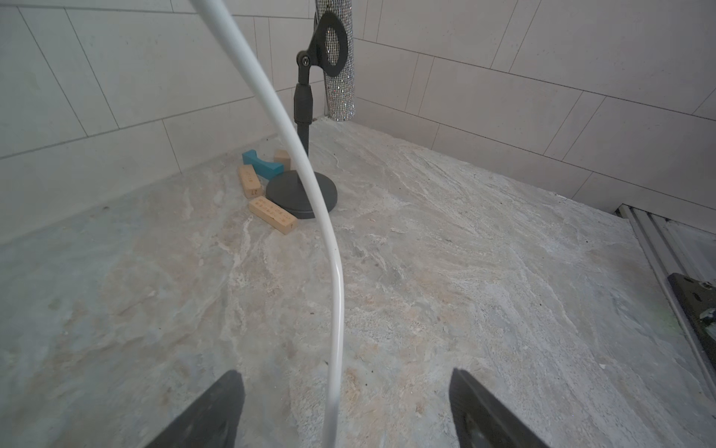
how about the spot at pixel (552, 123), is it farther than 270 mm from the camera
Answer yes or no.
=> Yes.
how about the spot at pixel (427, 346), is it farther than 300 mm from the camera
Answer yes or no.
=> No.
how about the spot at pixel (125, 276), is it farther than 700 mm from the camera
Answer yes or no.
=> No.
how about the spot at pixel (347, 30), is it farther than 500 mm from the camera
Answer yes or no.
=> No.
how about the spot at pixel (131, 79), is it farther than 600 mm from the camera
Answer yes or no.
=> No.
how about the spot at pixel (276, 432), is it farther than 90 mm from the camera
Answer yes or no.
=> Yes.
